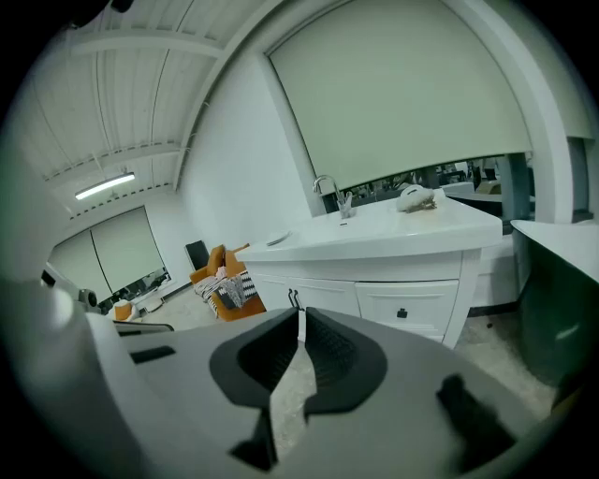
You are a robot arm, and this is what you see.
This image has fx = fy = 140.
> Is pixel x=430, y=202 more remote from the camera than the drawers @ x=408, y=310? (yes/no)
yes
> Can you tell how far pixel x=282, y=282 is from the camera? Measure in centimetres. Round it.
about 65 centimetres
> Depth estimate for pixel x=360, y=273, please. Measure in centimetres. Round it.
about 40 centimetres
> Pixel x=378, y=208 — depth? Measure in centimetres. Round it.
about 69 centimetres
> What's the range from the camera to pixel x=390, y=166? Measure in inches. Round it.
about 29 inches
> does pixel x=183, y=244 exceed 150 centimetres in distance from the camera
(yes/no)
yes
